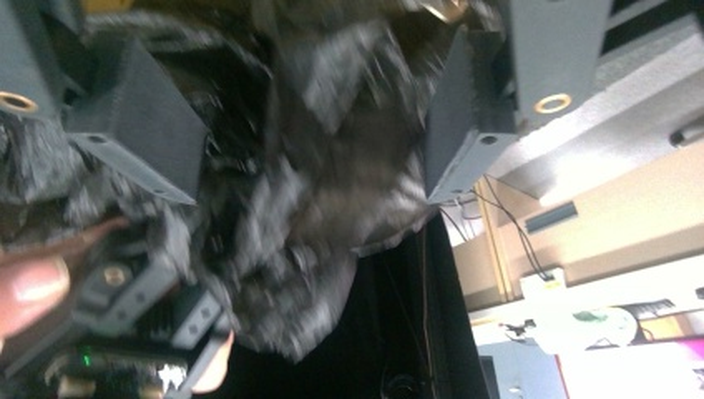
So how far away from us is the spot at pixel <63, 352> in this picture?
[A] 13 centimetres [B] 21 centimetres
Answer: [A] 13 centimetres
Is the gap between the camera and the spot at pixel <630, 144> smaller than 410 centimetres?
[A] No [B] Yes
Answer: [B] Yes
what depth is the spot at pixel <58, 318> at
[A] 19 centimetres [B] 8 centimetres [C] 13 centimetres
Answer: [C] 13 centimetres
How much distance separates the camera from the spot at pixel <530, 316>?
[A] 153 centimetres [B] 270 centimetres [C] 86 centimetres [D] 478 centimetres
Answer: [A] 153 centimetres
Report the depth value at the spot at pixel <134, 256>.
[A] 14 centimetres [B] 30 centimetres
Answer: [A] 14 centimetres
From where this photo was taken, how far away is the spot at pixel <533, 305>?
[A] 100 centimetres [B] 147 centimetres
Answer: [B] 147 centimetres
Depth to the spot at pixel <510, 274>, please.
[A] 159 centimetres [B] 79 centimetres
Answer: [A] 159 centimetres
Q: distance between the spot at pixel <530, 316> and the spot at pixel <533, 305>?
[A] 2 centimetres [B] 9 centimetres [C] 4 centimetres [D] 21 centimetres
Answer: [B] 9 centimetres
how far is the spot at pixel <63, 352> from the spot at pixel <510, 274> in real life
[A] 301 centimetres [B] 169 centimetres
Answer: [B] 169 centimetres
